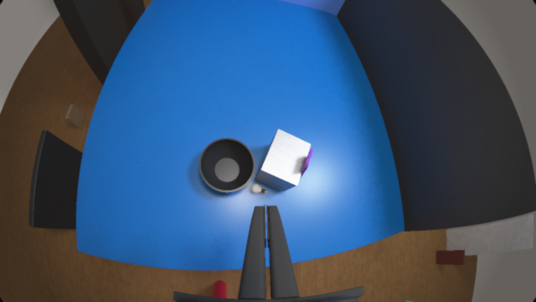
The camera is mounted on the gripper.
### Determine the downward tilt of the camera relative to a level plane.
About 67 degrees

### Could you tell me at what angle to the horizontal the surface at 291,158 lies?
About 0 degrees

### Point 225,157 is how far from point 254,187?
About 4.5 inches

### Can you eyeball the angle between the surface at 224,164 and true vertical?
About 90 degrees

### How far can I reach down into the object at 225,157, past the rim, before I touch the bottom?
About 2.3 inches

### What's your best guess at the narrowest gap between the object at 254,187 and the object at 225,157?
About 0.9 inches

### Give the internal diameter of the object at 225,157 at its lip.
About 5.0 inches

